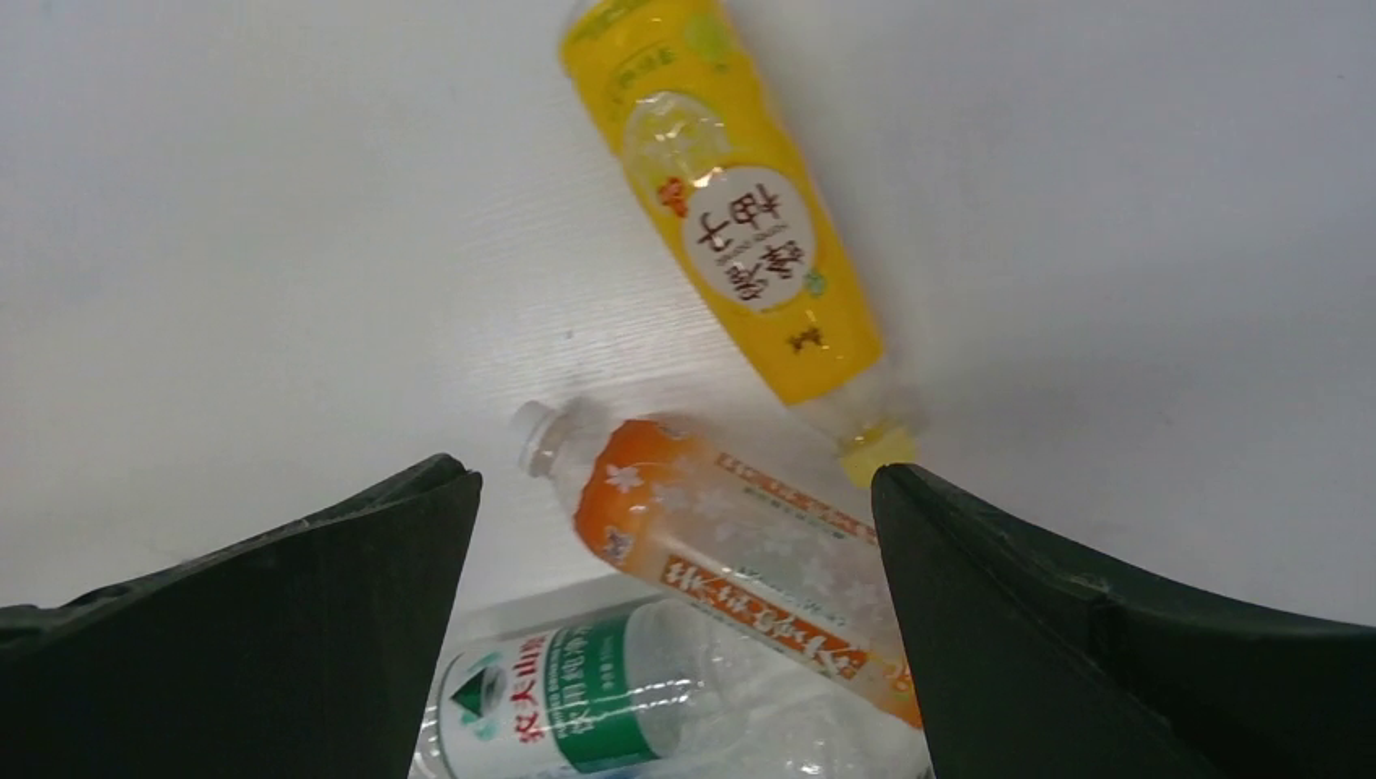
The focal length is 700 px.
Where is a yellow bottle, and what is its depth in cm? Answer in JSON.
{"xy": [656, 60], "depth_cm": 25.0}
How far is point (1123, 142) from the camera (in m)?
0.28
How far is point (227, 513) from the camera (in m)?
0.39
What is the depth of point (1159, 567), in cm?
29.1
